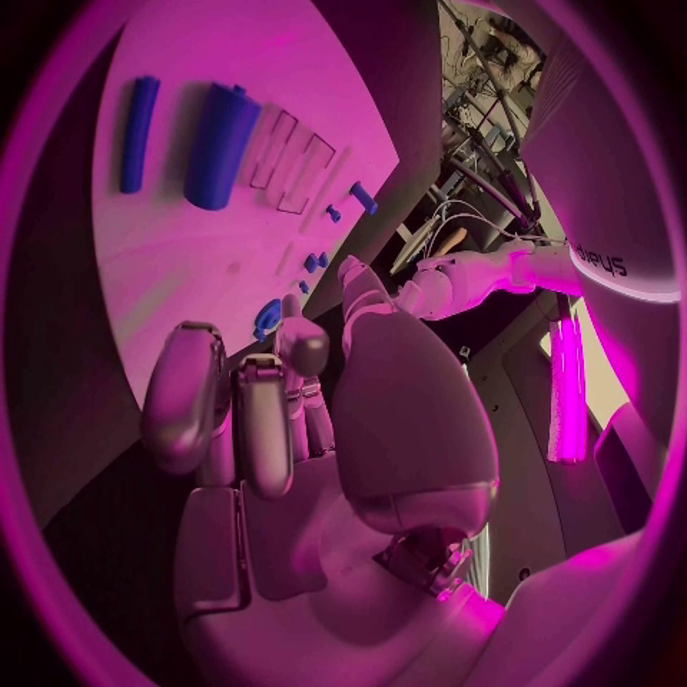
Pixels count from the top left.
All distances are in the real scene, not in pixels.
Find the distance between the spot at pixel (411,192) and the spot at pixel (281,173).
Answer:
0.491 m
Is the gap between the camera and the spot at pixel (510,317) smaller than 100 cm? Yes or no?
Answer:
no
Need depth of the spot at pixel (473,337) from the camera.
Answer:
2.758 m
